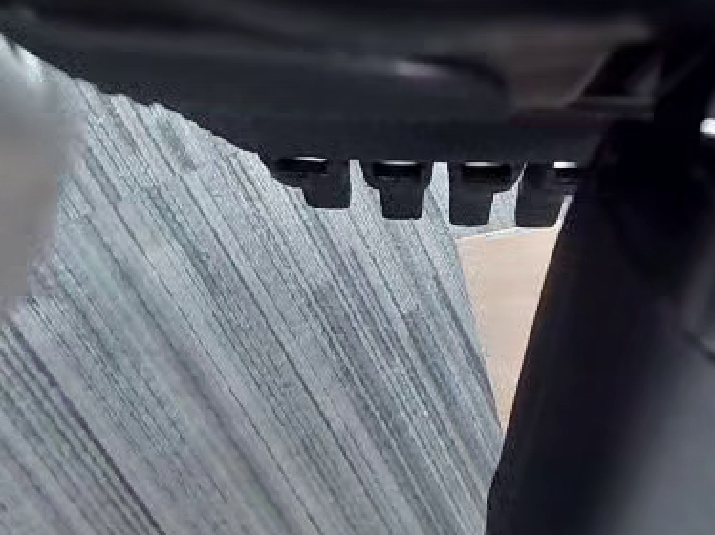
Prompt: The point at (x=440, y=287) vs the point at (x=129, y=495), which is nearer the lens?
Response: point at (x=129, y=495)

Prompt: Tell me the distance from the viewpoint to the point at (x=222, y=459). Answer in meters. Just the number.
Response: 0.591

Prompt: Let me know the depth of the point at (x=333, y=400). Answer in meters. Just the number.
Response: 0.630

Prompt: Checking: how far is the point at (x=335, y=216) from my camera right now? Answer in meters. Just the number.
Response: 0.636

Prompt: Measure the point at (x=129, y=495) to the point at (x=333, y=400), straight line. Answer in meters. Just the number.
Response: 0.208

